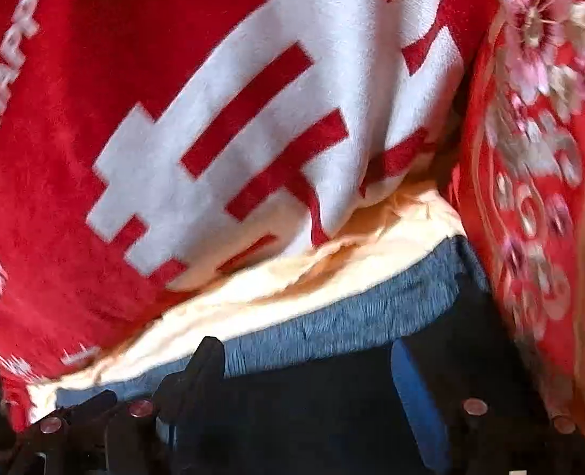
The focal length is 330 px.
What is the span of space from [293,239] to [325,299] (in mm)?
54

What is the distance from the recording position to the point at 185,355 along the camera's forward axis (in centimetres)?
32.7

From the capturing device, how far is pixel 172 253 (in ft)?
0.760

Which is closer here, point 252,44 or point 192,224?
point 252,44

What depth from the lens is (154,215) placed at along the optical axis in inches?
8.26

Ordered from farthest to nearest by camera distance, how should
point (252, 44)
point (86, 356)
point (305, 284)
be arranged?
point (86, 356)
point (305, 284)
point (252, 44)

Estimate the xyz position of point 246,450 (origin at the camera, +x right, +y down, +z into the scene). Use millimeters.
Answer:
(-43, 183, 243)

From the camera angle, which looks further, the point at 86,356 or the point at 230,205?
the point at 86,356

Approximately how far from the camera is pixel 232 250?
238 mm

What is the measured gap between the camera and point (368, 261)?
0.245m

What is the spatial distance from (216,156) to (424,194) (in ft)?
0.497

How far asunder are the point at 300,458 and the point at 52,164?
0.284 meters

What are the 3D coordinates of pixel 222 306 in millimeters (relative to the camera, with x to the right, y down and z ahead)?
(-65, 63, 296)

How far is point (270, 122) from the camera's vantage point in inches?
6.89

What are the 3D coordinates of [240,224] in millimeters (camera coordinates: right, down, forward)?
(-35, -9, 220)

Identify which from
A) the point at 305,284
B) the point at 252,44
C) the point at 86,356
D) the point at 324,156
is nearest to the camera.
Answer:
the point at 252,44

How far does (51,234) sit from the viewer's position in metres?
0.223

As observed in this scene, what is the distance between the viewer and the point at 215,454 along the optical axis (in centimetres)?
25.6

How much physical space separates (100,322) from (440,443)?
0.344 m

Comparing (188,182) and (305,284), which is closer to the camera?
(188,182)

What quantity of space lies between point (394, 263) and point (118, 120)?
210mm

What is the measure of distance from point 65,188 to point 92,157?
0.040 m

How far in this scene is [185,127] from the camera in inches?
6.83
